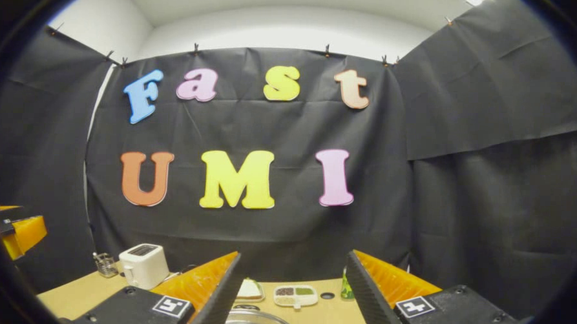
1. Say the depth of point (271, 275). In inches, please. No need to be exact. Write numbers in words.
Thirty-four inches.
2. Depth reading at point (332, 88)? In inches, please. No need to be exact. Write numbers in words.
Forty-two inches.
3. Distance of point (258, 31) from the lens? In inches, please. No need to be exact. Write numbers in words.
Forty-nine inches.
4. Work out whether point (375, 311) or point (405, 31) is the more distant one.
Point (405, 31).
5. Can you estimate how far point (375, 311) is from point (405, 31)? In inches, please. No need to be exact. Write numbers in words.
Eighty-three inches.
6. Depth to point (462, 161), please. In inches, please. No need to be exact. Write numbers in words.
Twenty-four inches.
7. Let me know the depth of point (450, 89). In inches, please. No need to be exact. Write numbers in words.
Twenty-six inches.
